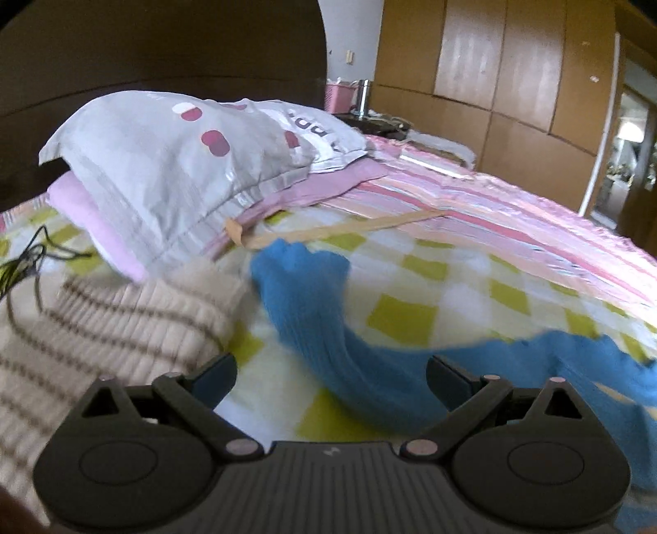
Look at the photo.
The beige striped knit garment at 103,329: less than 40 centimeters from camera? Format: JSON
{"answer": true}
what depth is the grey dotted pillow at 184,151 at
Answer in cm. Format: JSON
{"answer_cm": 27.8}
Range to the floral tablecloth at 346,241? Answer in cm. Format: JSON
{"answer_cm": null}
